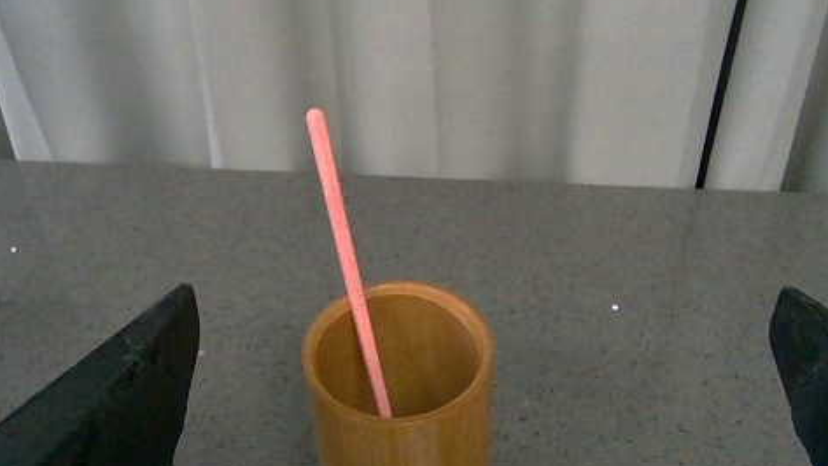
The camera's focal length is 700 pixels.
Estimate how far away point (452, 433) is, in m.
0.265
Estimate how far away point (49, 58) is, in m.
0.619
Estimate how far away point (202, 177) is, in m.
0.644
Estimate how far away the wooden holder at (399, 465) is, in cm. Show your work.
Actual span: about 7.1 cm
Opposite edges: (314, 421), (491, 421)
Apparent span = 491 - 314 = 177 px
Depth = focal length * actual span / apparent span = 700 * 7.1 / 177 = 28.1 cm
